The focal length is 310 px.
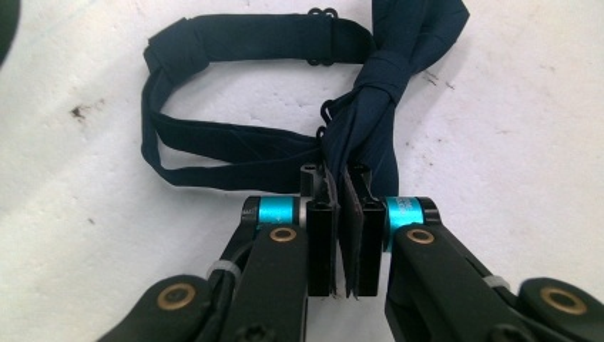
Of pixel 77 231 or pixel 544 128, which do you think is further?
pixel 544 128

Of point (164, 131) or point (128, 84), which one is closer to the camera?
point (164, 131)

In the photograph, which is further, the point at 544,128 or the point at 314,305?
the point at 544,128

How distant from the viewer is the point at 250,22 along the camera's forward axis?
0.126 meters

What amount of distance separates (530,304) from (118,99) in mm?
143

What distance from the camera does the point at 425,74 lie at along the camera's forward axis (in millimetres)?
138

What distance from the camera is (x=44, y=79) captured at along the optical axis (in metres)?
0.123

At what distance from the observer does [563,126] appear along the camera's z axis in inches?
5.34

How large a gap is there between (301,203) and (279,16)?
0.284 ft

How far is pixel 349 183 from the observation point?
3.37 inches

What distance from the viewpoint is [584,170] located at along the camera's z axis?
5.10 inches

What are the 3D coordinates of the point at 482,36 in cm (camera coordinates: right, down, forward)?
(8.7, -6.5, 14.8)

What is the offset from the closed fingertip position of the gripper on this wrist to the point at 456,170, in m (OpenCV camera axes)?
(0.053, -0.008, 0.011)

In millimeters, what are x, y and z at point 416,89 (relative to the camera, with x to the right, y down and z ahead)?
(50, -36, 135)

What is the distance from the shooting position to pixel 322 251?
7.9 centimetres

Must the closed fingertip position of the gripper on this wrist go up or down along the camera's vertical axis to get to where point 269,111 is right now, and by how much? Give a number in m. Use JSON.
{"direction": "up", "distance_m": 0.032}

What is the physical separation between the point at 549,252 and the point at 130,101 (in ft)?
0.570

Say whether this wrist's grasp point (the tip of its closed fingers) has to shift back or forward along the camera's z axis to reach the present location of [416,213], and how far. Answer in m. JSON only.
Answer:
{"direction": "back", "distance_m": 0.035}

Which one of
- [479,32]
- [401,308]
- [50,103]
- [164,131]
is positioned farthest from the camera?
[479,32]

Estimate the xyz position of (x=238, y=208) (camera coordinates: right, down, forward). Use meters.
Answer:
(-0.021, 0.012, 0.101)

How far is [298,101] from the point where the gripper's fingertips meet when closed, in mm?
41

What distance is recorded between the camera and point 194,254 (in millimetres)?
107

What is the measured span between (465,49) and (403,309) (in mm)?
127

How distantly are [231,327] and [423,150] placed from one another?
10.5 cm

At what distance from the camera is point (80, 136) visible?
0.385 feet

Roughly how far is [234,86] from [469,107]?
0.102 meters

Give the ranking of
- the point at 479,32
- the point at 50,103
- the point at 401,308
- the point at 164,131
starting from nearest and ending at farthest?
the point at 401,308 < the point at 164,131 < the point at 50,103 < the point at 479,32
